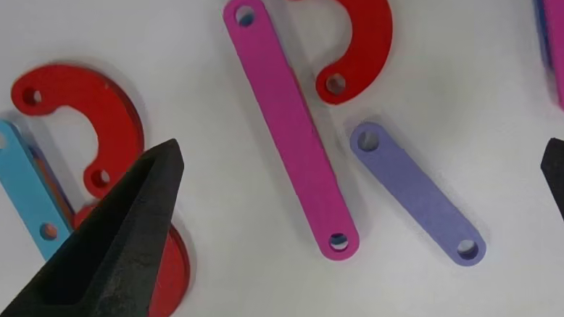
Q: A bar sliding in from the left side of the image would reach which one last, the pink strip at (291, 128) or the purple strip at (418, 194)?
A: the purple strip
Q: Should I tell a person facing the camera to turn to their right from the blue strip at (22, 187) to find the pink strip at (291, 128)?
A: no
Q: If you cut the picture in two and binned the half with the purple strip at (418, 194), which half, left or right, did you bin?
A: right
